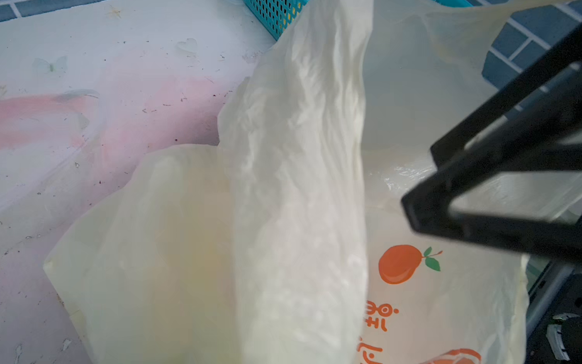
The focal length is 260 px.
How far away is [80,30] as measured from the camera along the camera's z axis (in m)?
0.375

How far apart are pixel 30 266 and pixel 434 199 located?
1.086 ft

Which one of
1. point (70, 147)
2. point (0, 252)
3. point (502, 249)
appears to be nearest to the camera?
point (502, 249)

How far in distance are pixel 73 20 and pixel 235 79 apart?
25.9 cm

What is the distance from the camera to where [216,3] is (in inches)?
19.41

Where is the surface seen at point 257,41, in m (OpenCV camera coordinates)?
(-0.063, -0.225, 0.470)

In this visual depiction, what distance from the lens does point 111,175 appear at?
0.922 ft

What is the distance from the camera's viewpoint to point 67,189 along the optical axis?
25.9 centimetres

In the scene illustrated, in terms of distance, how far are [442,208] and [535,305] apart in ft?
1.228

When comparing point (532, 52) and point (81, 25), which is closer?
point (81, 25)

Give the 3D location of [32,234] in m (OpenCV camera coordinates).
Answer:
(-0.263, 0.049, 0.229)

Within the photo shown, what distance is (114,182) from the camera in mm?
278

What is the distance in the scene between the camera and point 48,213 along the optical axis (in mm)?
243

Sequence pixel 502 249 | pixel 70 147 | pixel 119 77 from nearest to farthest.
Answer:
pixel 502 249, pixel 70 147, pixel 119 77

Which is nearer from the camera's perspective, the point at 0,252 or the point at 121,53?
the point at 0,252

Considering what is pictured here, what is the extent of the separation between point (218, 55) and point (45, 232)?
331 millimetres

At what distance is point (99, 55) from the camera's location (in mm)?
362

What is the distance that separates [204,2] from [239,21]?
0.072 m

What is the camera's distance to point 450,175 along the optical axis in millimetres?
71

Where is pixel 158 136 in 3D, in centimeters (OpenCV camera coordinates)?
(-17.3, -5.4, 32.3)

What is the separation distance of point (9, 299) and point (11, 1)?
0.435 metres

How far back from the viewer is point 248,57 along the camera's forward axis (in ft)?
1.454

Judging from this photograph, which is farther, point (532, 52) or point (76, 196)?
point (532, 52)
